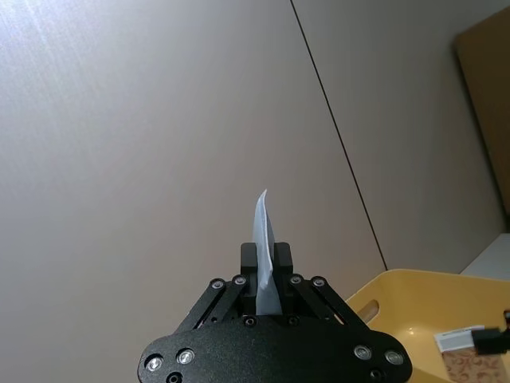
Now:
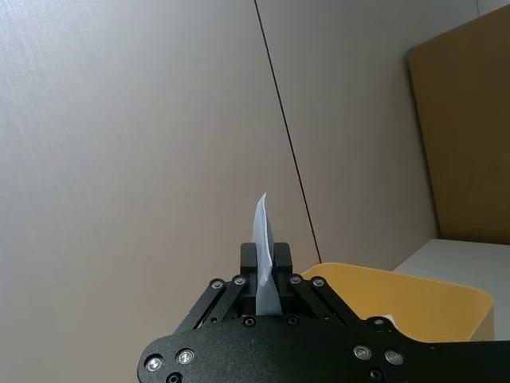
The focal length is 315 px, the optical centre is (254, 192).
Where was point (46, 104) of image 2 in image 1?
[117, 142]
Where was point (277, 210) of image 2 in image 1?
[338, 219]
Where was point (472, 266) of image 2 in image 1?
out of view
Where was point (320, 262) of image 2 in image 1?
[386, 269]
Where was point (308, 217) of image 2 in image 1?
[370, 223]
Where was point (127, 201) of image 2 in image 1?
[196, 226]
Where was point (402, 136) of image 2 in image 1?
[457, 127]
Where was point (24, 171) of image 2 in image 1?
[103, 208]
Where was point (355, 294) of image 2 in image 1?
[429, 301]
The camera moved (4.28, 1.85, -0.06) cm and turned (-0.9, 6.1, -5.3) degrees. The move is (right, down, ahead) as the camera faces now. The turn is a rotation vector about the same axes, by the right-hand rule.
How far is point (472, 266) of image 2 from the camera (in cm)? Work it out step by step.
Same point in image 1: out of view, so can't triangulate
Depth by eye ≈ 68.0 cm
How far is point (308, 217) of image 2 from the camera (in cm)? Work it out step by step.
Same point in image 1: (370, 223)
Lens distortion: small
Without the rotation = (370, 223) rotated by (0.9, -6.1, 5.3) degrees = (330, 226)
Parallax in x = 330 − 308 = 22 px
Pixels from centre = 330 − 254 = 76 px
Depth = (focal length × move right − pixels from centre × move ahead) ÷ parallax = (315 × 4.28 − 76 × (-0.06)) ÷ 22 = (1348.2 − (-4.56)) ÷ 22 = 1352.76 ÷ 22 = 61.5 cm
